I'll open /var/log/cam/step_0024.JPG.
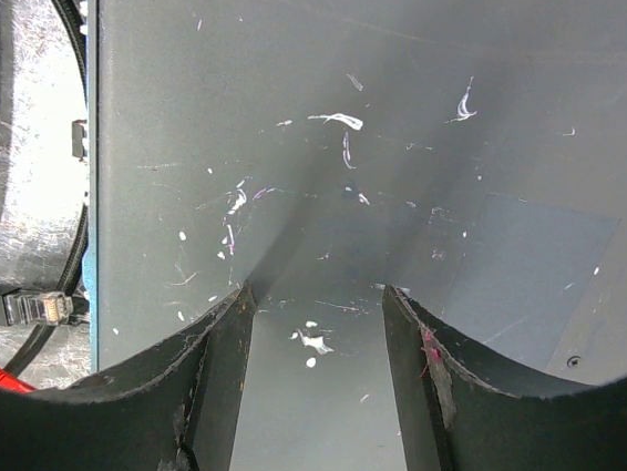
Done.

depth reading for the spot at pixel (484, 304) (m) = 0.16
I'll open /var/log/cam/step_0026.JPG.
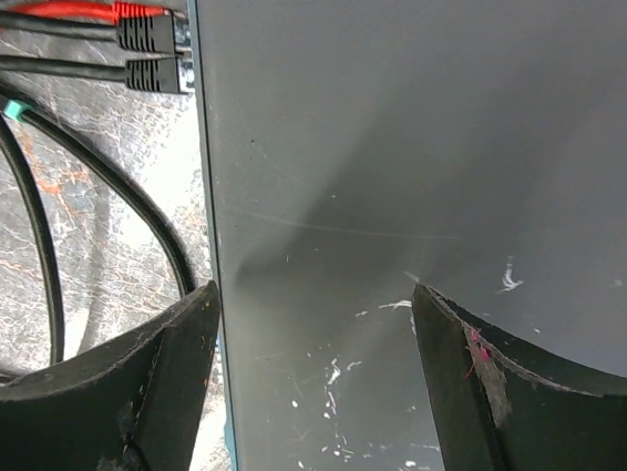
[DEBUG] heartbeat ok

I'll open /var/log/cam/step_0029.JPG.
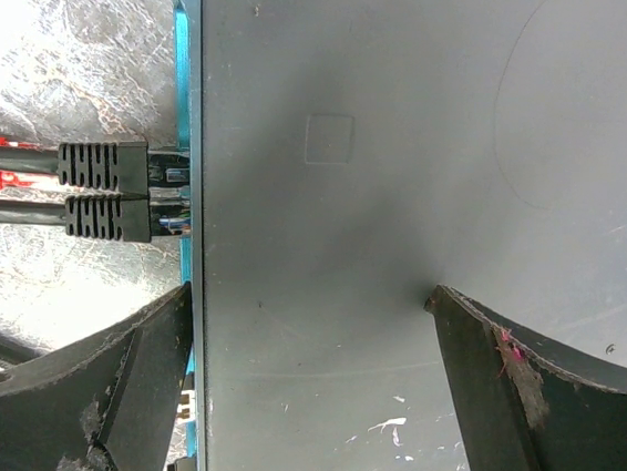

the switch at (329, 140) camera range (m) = 0.12
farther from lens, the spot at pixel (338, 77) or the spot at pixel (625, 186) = spot at pixel (625, 186)
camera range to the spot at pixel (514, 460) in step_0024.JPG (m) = 0.06
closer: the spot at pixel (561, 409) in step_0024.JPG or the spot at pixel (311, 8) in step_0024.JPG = spot at pixel (561, 409) in step_0024.JPG
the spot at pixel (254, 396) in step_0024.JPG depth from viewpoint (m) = 0.17
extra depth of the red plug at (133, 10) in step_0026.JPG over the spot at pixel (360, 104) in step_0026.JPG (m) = 0.03
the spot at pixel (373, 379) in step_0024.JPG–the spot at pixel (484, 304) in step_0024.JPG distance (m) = 0.05
